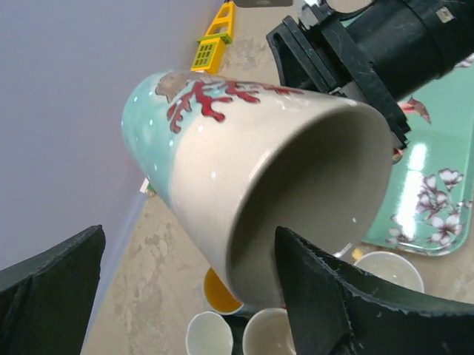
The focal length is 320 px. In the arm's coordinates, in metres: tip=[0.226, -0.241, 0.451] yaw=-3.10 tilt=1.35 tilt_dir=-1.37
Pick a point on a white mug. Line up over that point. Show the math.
White mug: at (209, 332)
Going straight down, the gripper lands at: (366, 304)
Offset right in the picture ≈ -0.213 m
Offset up in the picture ≈ -0.036 m
Picture right, in the arm's axes = (cos(yaw), sin(yaw)) = (cos(-3.10), sin(-3.10)) = (-0.999, -0.042)
Picture up, in the arm's axes = (-sin(yaw), cos(yaw)) = (0.042, -0.999)
Move = offset right * picture right + offset up * picture up = -0.213 * (-0.999, -0.042) + (-0.036) * (0.042, -0.999) = (0.211, 0.045) m
Goal = tip + move = (0.226, -0.241) + (0.211, 0.045) = (0.437, -0.196) m
Length of the move = sqrt(0.211^2 + 0.045^2) = 0.216 m
Lined up already (within 0.02 m)? 0.216 >= 0.02, so no
